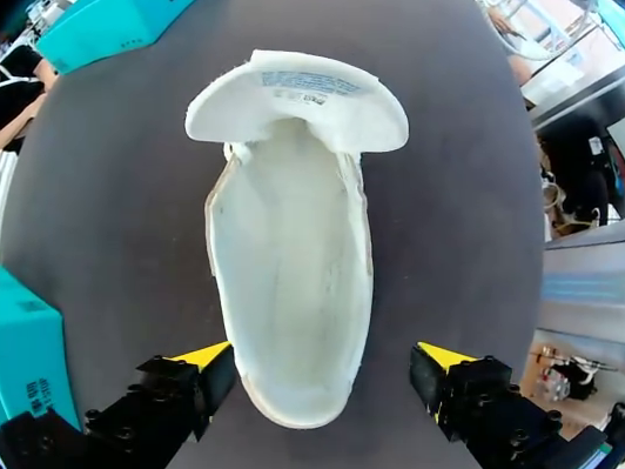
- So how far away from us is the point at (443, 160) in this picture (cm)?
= 24.6
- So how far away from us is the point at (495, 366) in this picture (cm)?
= 5.8
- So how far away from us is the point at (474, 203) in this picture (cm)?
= 24.3
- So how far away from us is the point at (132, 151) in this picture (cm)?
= 21.9
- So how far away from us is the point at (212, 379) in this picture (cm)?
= 7.6
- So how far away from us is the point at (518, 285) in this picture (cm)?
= 23.5
